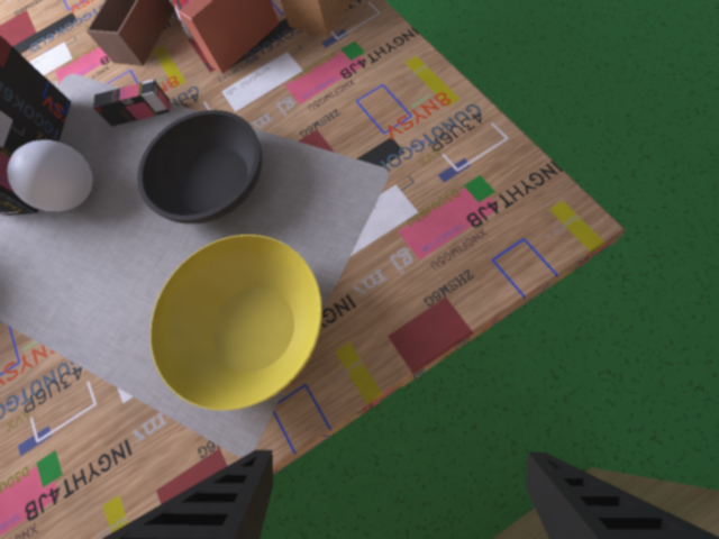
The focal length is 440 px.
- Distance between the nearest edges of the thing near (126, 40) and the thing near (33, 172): 13.8 centimetres
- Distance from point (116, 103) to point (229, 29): 14.0 centimetres
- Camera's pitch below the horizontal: 67 deg
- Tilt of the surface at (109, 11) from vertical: 0 deg
